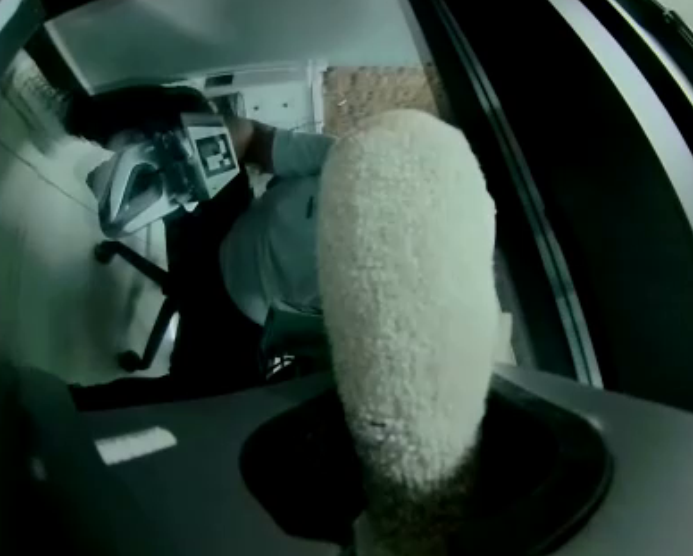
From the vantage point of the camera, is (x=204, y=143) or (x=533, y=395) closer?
(x=533, y=395)

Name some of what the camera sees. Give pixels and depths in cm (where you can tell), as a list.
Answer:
- glass (218, 88)
- cloth (404, 303): 6.3 cm

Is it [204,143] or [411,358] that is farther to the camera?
[204,143]

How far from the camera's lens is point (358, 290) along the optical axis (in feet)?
0.22

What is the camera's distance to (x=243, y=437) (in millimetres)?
58

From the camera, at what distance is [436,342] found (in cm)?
6.2

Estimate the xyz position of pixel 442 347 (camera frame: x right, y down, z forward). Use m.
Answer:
(0.022, 0.017, 0.062)

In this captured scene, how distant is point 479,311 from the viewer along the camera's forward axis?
0.06 meters

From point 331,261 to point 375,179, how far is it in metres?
0.02

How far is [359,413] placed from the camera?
0.07 m

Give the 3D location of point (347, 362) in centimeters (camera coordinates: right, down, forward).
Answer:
(0.0, 2.1, 7.0)

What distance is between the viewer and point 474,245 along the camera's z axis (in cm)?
6.2

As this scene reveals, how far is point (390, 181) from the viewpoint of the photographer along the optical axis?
6.2 centimetres

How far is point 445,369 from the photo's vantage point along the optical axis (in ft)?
0.20

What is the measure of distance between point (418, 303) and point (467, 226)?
2.3 cm

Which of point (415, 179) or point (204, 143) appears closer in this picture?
point (415, 179)

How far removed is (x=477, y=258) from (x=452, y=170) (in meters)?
0.02

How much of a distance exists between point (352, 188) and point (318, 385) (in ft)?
0.18
